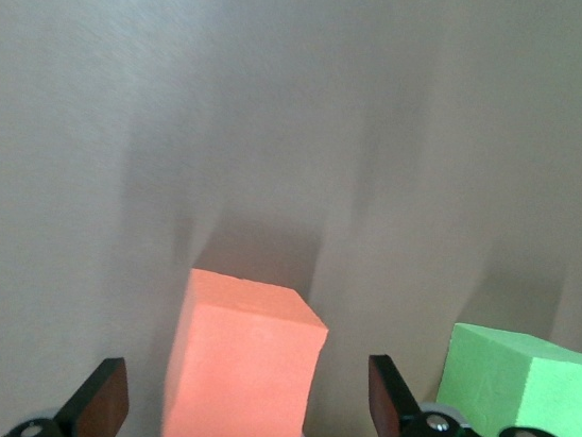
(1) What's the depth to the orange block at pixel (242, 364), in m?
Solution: 0.170 m
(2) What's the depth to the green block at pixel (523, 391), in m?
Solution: 0.212 m
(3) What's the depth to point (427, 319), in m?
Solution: 0.261 m
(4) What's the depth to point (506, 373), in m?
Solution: 0.224 m
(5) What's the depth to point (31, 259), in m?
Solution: 0.199 m
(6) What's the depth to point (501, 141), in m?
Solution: 0.260 m
